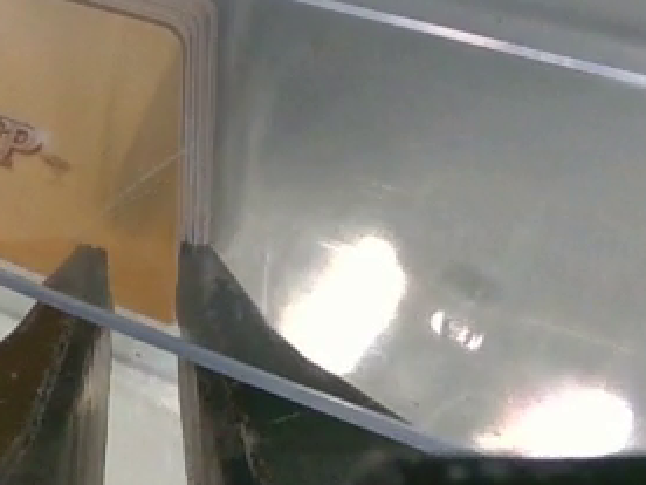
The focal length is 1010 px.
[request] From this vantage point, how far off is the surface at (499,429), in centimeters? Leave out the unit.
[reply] 16.6
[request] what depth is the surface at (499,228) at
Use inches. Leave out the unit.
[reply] 5.6
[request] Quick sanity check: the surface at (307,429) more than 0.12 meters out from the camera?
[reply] nope
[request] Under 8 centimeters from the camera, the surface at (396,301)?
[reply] nope
